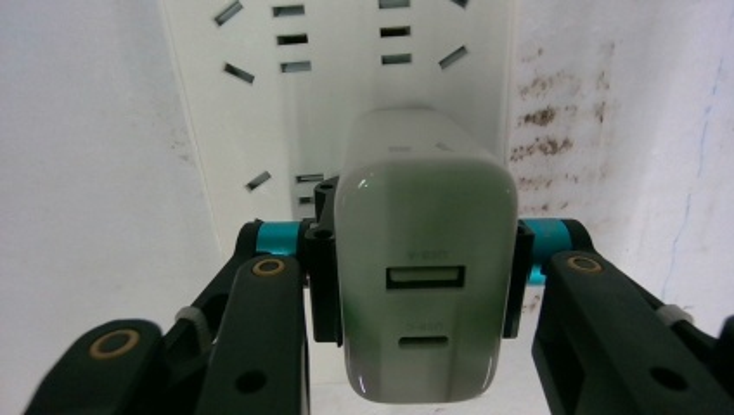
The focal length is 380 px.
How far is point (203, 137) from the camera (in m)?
0.099
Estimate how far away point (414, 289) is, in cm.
6.5
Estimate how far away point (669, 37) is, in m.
0.120
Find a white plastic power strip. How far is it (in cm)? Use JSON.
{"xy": [347, 95], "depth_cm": 9.6}
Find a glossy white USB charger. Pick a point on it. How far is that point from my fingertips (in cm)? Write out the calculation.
Where the fingertips would meet: at (396, 229), depth: about 11.2 cm
Glossy white USB charger: at (424, 286), depth: about 6.5 cm
Ahead = object depth - fingertip depth = 6.5 - 11.2 = -4.7 cm
Right of the fingertips: about 0.1 cm
Down from the fingertips: about 0.7 cm
Straight-line distance = sqrt(ahead^2 + right^2 + down^2) = sqrt((-4.7)^2 + 0.1^2 + 0.7^2) = 4.8 cm
